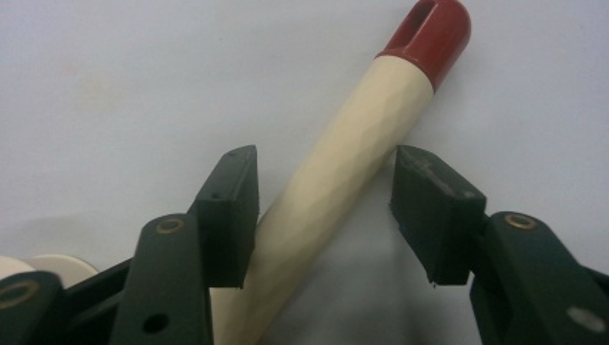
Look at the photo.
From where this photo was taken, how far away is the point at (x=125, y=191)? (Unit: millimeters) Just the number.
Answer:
120
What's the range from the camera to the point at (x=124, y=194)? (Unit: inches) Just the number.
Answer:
4.7
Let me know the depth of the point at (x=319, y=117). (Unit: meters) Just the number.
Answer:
0.120
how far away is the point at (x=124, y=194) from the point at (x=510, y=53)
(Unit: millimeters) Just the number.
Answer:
158
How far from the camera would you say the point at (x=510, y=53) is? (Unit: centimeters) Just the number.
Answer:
11.9
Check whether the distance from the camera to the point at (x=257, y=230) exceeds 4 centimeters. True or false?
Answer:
true
